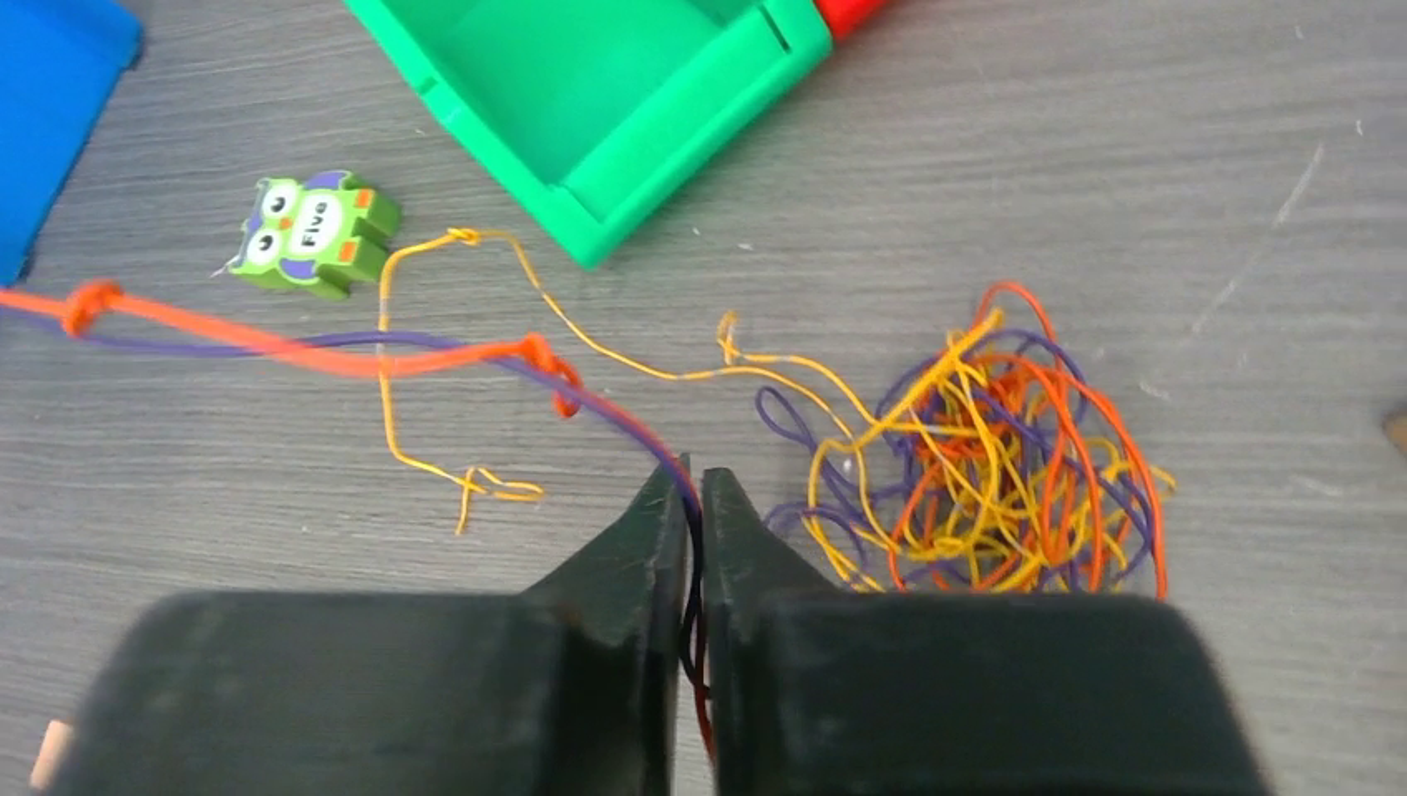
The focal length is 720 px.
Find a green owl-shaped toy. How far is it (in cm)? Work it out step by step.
Pixel: (319, 228)
Endpoints: (298, 288), (341, 171)
Size in the image = sqrt((341 - 298)**2 + (288 - 171)**2) = 125 px
Real size ~ 5.6 cm
Distance = focal length * real size / size in the image = 720 * 5.6 / 125 = 32.3 cm
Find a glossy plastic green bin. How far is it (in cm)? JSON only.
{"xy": [593, 92], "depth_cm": 30.8}
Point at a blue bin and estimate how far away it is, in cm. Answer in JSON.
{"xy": [70, 40], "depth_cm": 38.4}
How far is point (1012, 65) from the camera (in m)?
0.261
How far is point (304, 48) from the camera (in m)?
0.373
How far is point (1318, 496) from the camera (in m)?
0.200
